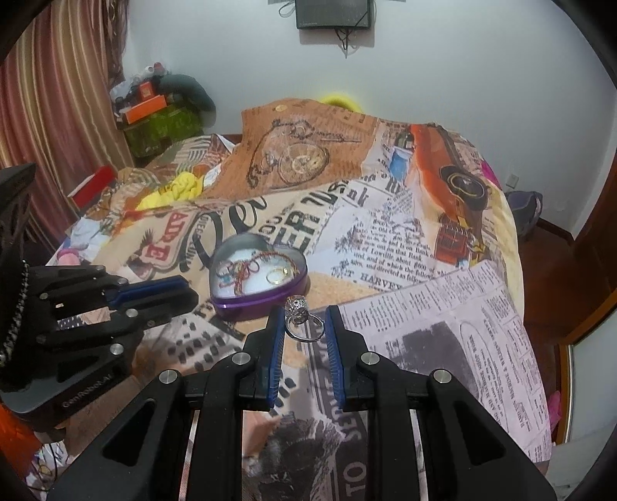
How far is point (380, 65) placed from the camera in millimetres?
925

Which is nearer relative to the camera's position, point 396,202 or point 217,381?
point 217,381

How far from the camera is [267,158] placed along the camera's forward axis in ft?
1.843

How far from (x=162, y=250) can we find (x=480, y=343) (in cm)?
41.3

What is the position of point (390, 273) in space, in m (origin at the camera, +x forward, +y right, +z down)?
(0.254, 0.100, 0.021)

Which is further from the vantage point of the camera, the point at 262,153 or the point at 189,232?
the point at 262,153

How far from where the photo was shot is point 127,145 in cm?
130.4

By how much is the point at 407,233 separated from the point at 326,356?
193 mm

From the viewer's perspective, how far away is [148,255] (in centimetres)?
29.7

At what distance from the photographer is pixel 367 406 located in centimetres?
6.5

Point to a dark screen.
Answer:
(333,14)

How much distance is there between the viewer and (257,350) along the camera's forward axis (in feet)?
0.277

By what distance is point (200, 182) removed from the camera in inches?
25.36

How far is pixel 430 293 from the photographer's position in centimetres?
23.0

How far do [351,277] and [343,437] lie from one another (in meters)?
0.164

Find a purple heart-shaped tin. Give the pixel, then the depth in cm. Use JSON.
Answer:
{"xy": [269, 298], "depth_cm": 20.9}

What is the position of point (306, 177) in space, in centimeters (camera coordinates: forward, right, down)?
(53.2, 1.2, -17.9)

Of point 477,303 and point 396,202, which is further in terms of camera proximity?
point 396,202

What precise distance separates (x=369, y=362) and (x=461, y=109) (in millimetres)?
1474

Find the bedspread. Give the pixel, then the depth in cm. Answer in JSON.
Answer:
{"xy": [385, 231], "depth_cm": 29.7}
